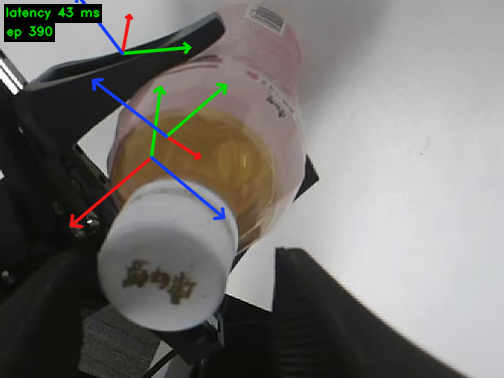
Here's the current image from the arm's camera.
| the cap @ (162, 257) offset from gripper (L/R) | Left: 0.3cm |
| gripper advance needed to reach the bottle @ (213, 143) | 2.2cm |
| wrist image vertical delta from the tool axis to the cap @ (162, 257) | Up: 1.5cm |
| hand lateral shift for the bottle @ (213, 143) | Right: 1.0cm |
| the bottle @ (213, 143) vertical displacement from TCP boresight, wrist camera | Up: 2.7cm |
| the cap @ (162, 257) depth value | 10.5cm |
